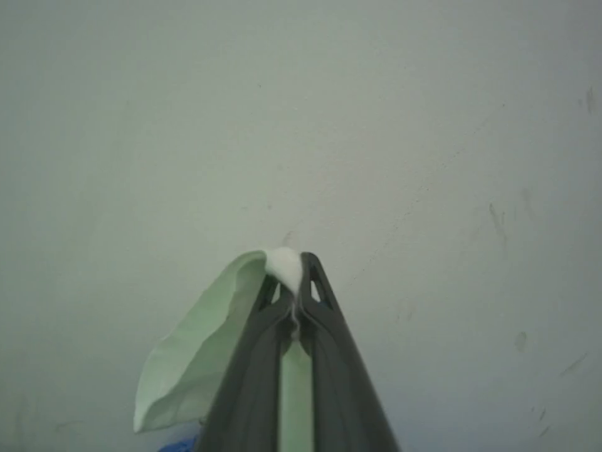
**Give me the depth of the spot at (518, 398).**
24.6 centimetres.

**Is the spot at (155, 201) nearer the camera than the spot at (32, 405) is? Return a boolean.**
True

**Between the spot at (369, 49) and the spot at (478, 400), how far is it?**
27.6 centimetres.

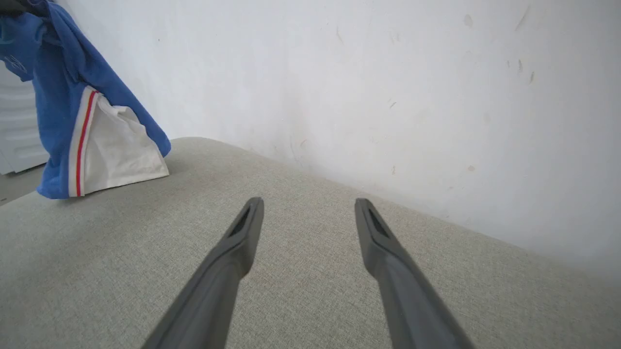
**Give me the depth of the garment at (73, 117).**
33.2 centimetres.

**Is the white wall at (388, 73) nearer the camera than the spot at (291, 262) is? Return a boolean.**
False

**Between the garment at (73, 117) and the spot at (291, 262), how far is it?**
37.1 centimetres.

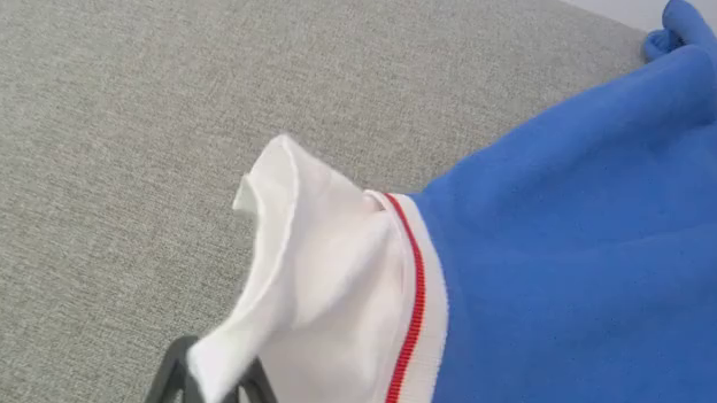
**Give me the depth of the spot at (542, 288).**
21.1 centimetres.

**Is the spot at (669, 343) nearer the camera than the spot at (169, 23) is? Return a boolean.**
True

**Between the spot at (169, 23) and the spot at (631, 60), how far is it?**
26.1 centimetres.

